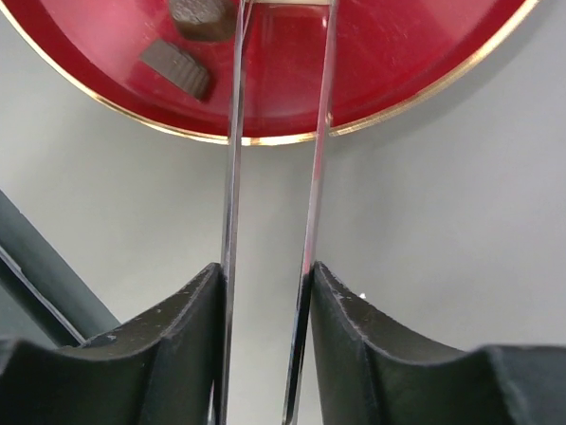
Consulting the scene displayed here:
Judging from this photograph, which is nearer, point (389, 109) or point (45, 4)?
point (389, 109)

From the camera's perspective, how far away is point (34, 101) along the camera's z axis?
0.21 meters

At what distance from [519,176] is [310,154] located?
0.360ft

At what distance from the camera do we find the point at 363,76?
7.50 inches

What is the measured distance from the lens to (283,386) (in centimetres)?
21.6

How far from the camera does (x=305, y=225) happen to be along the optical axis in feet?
0.67

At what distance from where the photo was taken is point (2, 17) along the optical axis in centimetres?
20.5

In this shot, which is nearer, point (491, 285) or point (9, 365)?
point (9, 365)

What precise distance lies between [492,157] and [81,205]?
0.23 metres

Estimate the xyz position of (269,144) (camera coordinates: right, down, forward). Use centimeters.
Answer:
(-0.6, -3.2, 17.5)

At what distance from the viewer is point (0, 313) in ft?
0.73

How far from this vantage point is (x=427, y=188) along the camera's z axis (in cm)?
19.9

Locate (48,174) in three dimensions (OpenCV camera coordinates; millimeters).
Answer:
(-137, -22, 212)

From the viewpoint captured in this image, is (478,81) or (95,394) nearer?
(95,394)

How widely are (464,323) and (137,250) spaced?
0.19 meters

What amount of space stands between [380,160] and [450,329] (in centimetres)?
10.2

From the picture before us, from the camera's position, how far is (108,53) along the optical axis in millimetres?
198

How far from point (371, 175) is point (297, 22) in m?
0.09

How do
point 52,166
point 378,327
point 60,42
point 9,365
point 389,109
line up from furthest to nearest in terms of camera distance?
point 52,166 > point 60,42 > point 389,109 > point 378,327 > point 9,365

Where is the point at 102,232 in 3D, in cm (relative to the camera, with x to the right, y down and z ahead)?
(-10.5, 1.2, 21.4)

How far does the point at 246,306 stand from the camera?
212 mm

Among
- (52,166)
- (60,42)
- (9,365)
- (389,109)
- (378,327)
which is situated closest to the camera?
(9,365)

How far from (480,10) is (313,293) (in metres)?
0.16
